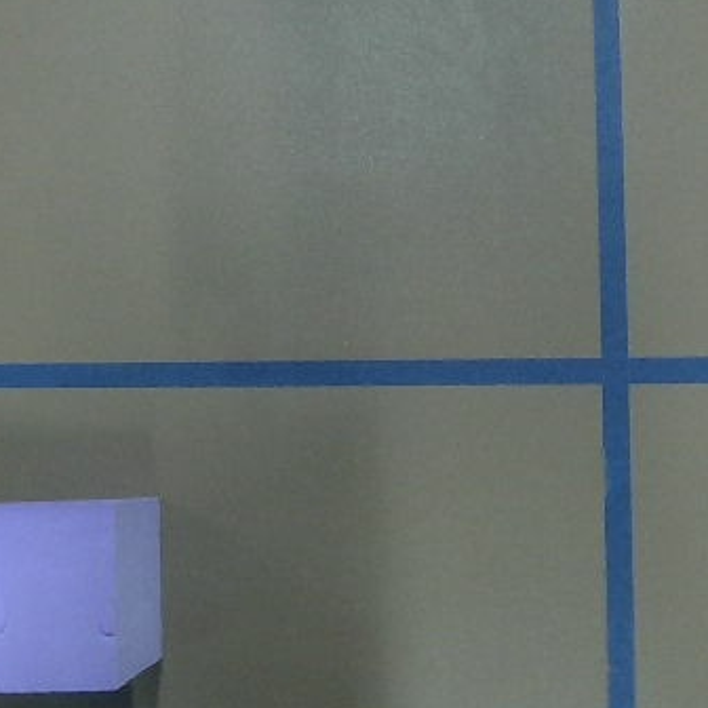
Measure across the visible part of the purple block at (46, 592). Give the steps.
Real size ≈ 6.0 cm
Endpoints: (45, 502), (49, 689)
Size in the image = √((49 - 45)² + (689 - 502)²) = 187 px
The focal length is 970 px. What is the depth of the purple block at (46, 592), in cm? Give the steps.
Distance = focal length · real size / size in the image = 970 · 6.0 / 187 = 31.1 cm
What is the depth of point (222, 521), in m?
0.377
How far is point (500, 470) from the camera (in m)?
0.371
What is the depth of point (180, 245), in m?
0.391
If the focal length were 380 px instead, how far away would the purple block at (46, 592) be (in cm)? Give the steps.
Distance = focal length · real size / size in the image = 380 · 6.0 / 187 = 12.2 cm
